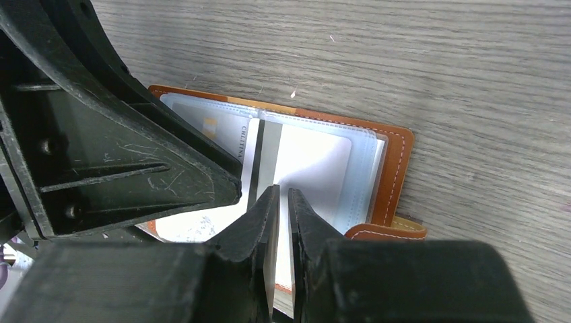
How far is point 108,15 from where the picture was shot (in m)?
0.21

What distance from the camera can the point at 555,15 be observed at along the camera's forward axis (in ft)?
0.34

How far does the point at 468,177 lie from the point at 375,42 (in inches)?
2.82

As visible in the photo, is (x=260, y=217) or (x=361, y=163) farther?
(x=361, y=163)

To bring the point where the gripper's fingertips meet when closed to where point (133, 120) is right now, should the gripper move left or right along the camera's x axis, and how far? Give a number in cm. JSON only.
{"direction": "left", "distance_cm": 6.0}

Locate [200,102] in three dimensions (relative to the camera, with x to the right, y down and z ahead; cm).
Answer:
(-5.3, -3.7, 17.8)

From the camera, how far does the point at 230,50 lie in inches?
6.60

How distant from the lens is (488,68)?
4.46 inches

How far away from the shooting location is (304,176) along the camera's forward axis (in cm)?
15.1

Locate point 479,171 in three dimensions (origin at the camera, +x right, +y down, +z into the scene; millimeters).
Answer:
(79, 4, 119)

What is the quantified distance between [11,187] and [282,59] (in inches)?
5.09

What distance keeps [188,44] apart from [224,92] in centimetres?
4.2

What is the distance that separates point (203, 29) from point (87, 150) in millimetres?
97

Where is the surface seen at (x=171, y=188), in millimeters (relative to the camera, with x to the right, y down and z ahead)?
(-54, 12, 135)

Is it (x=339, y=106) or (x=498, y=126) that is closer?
(x=498, y=126)

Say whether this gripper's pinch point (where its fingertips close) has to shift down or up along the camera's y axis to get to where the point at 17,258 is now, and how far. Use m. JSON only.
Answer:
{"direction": "down", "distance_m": 0.095}

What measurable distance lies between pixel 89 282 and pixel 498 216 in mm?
139

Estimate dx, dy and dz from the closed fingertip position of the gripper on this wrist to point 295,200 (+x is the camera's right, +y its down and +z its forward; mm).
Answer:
(7, -1, -26)

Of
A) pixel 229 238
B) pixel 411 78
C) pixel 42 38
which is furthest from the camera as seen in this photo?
pixel 411 78

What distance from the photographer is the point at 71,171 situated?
0.12 m

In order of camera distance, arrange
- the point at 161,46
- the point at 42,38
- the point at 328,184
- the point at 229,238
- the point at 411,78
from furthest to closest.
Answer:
the point at 161,46 > the point at 328,184 > the point at 411,78 > the point at 42,38 > the point at 229,238

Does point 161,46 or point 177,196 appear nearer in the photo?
point 177,196

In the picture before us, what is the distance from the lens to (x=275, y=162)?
0.16m

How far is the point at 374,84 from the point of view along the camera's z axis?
0.438 ft

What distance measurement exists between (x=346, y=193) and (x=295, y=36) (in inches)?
3.29

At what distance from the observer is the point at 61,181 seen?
0.12 m

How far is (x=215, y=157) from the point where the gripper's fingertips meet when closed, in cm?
4.0
